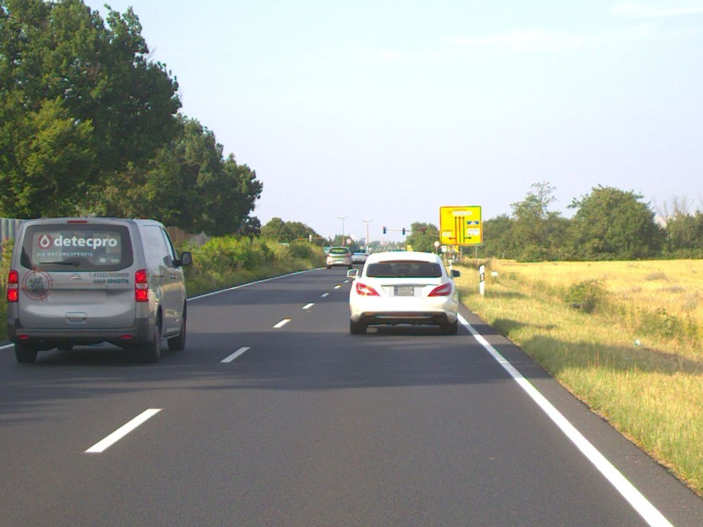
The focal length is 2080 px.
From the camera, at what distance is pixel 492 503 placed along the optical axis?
12.3m

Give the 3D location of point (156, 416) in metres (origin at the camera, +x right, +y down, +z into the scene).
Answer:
(-1.70, 1.33, 18.14)

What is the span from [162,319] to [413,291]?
9109mm

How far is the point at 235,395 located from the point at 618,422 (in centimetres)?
451

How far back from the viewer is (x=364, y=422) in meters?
17.7

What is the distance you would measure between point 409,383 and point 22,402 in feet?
15.6

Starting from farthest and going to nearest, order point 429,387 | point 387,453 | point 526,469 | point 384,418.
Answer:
point 429,387, point 384,418, point 387,453, point 526,469

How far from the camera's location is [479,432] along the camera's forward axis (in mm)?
16499

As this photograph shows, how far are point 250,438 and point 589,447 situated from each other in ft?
8.92

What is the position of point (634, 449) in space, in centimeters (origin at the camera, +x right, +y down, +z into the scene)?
(212, 138, 1554)

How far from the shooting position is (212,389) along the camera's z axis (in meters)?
21.7

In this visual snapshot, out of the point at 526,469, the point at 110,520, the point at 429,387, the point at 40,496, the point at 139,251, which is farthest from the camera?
the point at 139,251

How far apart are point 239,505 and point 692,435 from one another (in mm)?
4317

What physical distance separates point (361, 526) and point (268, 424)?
21.1 feet

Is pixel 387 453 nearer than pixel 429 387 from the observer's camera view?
Yes

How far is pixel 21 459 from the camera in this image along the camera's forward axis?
579 inches

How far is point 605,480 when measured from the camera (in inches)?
531

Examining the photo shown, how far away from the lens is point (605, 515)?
37.9 feet

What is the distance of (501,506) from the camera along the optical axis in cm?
1202

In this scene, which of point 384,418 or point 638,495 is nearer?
point 638,495

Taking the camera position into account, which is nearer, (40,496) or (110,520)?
(110,520)

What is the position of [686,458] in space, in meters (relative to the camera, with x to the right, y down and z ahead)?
(2.38, 1.38, 14.69)

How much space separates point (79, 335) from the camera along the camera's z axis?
24.9 metres
